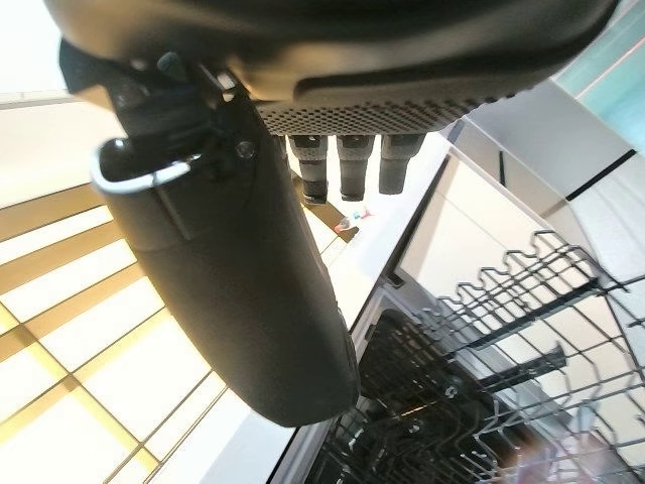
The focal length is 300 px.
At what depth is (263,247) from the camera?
6.1 centimetres

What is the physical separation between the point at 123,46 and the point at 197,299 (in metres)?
0.043

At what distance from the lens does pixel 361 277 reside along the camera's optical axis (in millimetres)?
432

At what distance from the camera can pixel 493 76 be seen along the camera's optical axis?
0.054 metres

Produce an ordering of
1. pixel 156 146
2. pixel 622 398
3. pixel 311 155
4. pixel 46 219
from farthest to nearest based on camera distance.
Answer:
pixel 46 219 → pixel 622 398 → pixel 311 155 → pixel 156 146

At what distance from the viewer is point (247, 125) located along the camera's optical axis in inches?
2.16

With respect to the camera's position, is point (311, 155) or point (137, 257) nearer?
point (137, 257)

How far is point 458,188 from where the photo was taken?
3.376 ft

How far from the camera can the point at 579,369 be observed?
0.423m

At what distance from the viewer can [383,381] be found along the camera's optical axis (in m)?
0.504

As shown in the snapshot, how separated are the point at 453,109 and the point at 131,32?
2.43 inches

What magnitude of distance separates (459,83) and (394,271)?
45.8cm

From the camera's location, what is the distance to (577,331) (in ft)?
1.343

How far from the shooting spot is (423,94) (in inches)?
2.44

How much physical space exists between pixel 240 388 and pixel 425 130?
0.083 meters

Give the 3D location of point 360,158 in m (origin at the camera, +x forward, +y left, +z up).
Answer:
(0.155, -0.021, 0.047)

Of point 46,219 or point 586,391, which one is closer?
point 586,391

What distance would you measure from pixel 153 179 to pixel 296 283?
0.033m

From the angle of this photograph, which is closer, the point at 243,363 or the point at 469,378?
the point at 243,363

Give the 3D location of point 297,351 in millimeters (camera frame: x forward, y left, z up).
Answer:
(71, 5, -23)

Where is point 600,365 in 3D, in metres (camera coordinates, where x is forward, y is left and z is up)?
(0.401, -0.370, -0.149)

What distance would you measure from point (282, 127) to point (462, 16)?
0.053 m

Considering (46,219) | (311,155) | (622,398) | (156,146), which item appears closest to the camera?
(156,146)
